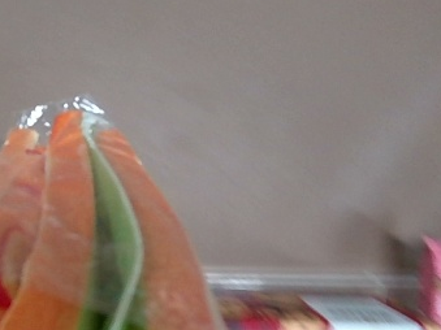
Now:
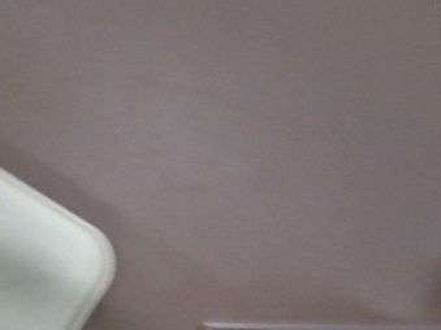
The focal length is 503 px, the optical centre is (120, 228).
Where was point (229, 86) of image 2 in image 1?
[144, 64]
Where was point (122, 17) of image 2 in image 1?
[52, 12]
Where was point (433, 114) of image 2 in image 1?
[328, 82]
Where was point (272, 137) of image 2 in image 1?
[184, 105]
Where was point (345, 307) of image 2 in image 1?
[259, 252]
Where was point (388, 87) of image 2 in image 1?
[284, 60]
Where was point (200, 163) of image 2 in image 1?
[123, 129]
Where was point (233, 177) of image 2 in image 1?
[152, 140]
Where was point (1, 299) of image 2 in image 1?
out of view
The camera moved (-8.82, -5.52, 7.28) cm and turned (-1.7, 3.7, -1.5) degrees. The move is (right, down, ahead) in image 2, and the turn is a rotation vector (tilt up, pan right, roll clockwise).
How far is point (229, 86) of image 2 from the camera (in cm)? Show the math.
Same point in image 1: (144, 64)
Lens distortion: small
Without the rotation = (144, 64) rotated by (1.7, -3.7, 1.5) degrees = (116, 48)
Disparity in x = 116 - 229 = -113 px
Pixels from centre = 116 - 120 = -4 px
Depth = (focal length * move right - pixels from centre * move ahead) / disparity = (503 * (-8.82) - (-4) * 7.28) / (-113) = (-4436.46 - (-29.12)) / (-113) = -4407.34 / (-113) = 39.0 cm
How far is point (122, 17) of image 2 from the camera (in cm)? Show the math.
Same point in image 1: (52, 12)
Lens distortion: small
Without the rotation = (52, 12) rotated by (1.7, -3.7, 1.5) degrees = (23, -11)
Disparity in x = 23 - 122 = -99 px
Pixels from centre = 23 - 120 = -97 px
Depth = (focal length * move right - pixels from centre * move ahead) / disparity = (503 * (-8.82) - (-97) * 7.28) / (-99) = (-4436.46 - (-706.16)) / (-99) = -3730.3 / (-99) = 37.7 cm
